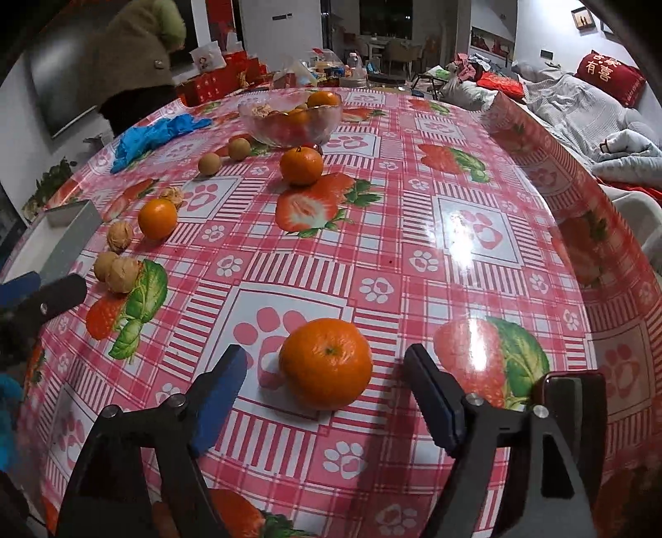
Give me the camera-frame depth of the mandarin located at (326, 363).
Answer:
9.0 centimetres
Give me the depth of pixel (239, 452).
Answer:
9.6 centimetres
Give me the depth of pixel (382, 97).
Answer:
40.3 centimetres
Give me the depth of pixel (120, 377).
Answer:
11.6 centimetres
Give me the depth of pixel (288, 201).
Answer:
20.1 centimetres
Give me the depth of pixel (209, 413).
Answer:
6.9 centimetres
